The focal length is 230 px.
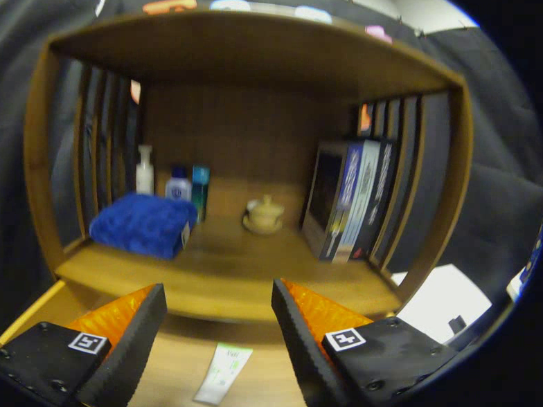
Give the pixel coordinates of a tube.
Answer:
[223, 374]

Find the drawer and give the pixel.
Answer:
(179, 374)

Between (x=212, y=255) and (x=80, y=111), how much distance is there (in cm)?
39.2

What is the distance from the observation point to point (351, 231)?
0.435m

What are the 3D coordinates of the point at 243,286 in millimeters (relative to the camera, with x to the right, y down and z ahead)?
(-38, 151, 335)

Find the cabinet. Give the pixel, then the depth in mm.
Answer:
[248, 144], 560 mm

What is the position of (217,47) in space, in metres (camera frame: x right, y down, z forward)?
(-0.071, -0.296, 0.283)

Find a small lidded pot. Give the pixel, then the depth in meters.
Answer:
[263, 216], 0.525 meters

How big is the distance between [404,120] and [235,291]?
462 millimetres

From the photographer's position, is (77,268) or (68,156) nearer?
(77,268)

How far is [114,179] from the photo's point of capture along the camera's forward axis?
1.399ft

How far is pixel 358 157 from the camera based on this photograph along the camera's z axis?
387 mm

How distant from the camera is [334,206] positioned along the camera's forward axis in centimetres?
42.0

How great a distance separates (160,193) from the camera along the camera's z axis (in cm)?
57.9

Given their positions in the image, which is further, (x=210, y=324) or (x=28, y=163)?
(x=210, y=324)

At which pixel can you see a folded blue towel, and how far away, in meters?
(144,224), 0.371 meters

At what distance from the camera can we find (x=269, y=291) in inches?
13.19

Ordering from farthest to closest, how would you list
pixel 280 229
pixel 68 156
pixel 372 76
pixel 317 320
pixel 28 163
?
pixel 68 156
pixel 280 229
pixel 372 76
pixel 28 163
pixel 317 320

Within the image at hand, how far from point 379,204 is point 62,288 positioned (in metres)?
0.586

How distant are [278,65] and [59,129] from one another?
3.418 ft

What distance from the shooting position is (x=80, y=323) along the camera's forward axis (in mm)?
64

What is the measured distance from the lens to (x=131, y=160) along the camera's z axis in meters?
0.497
